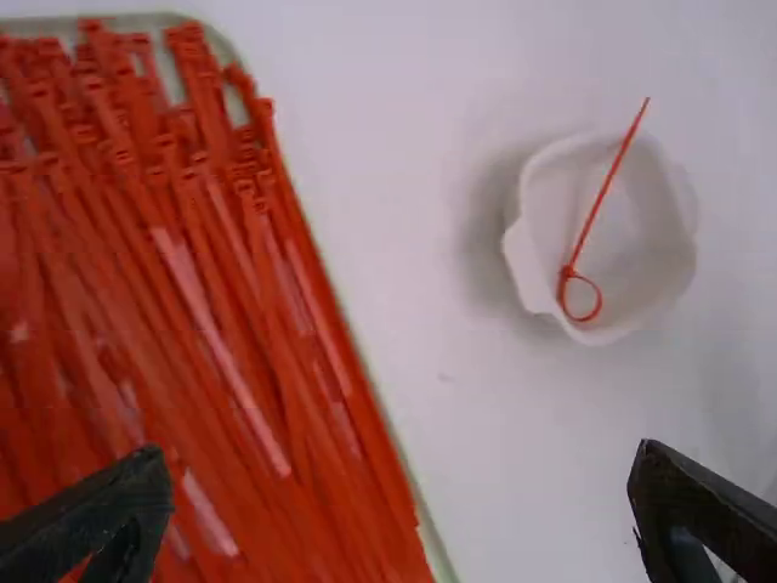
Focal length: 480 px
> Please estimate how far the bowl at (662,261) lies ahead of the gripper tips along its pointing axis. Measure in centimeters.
Roughly 31.0 cm.
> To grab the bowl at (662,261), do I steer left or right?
Right.
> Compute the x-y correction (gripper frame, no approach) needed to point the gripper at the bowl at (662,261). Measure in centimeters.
Right 22.8 cm and down 8.0 cm.
